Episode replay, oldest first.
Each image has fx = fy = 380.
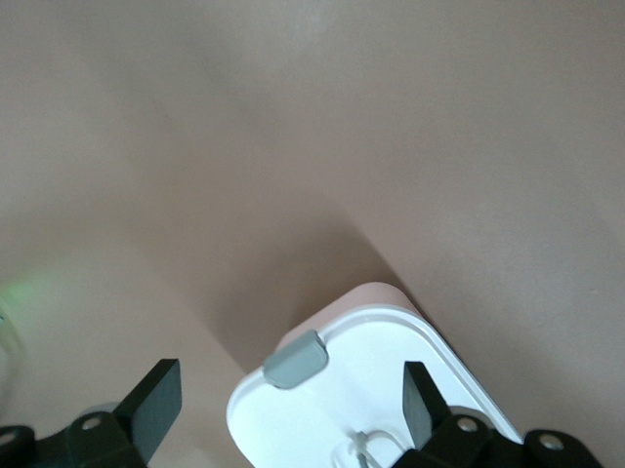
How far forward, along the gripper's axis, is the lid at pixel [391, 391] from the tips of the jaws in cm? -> 17.3 centimetres
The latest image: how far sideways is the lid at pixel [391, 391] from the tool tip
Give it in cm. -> 7.9 centimetres to the right
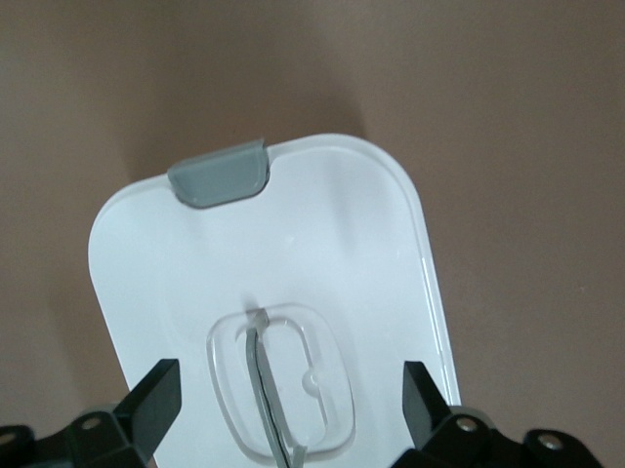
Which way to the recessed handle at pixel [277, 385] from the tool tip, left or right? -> left
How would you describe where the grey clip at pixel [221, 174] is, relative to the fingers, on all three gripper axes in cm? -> 4.8 centimetres to the left; 9.5 centimetres up; 7.8 centimetres forward
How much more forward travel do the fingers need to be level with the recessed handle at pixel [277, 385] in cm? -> 10.6 centimetres
